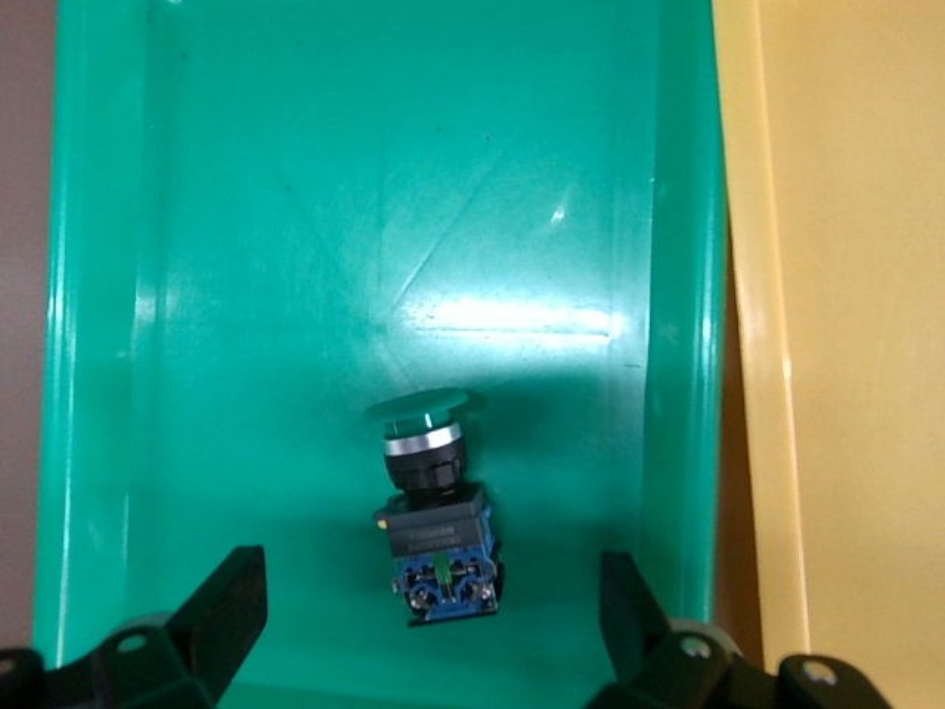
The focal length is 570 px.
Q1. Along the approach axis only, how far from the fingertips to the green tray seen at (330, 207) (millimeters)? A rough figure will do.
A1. 83 mm

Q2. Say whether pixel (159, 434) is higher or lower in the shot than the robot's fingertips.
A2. higher

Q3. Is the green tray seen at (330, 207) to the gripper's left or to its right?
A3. left

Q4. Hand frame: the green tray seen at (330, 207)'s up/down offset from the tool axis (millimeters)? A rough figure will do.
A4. up 112 mm

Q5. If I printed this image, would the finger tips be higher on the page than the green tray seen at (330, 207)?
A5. no

